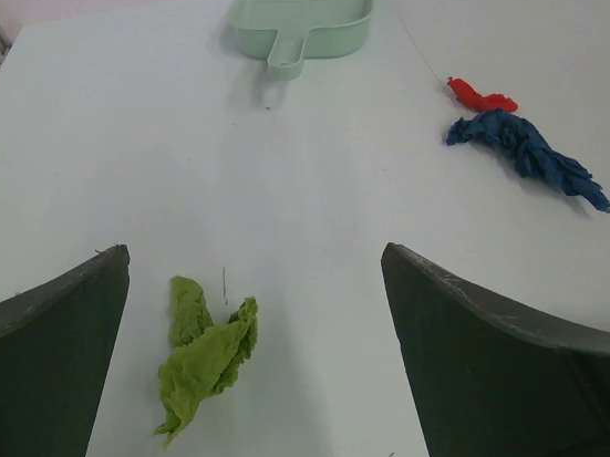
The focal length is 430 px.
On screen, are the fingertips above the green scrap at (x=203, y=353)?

Yes.

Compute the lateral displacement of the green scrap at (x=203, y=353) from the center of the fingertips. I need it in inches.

Left: 1.0 inches.

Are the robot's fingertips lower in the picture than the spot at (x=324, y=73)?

Yes.

